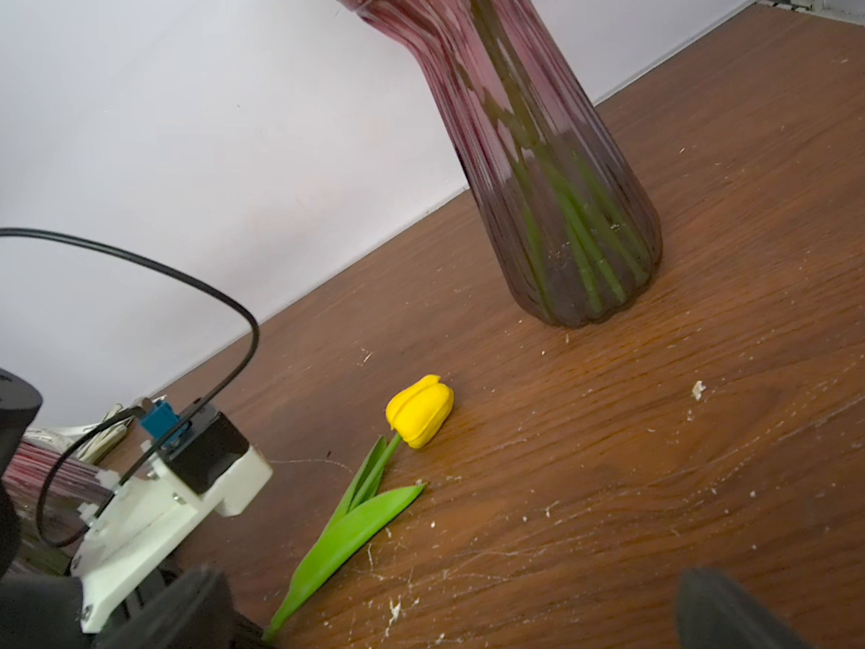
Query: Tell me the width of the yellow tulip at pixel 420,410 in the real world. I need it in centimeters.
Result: around 4.4 cm
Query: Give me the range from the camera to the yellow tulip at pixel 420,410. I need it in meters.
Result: around 0.320 m
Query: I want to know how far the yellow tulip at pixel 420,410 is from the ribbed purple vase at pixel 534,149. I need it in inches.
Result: around 6.5 in
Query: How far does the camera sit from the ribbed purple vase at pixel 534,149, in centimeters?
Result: around 25.2 cm
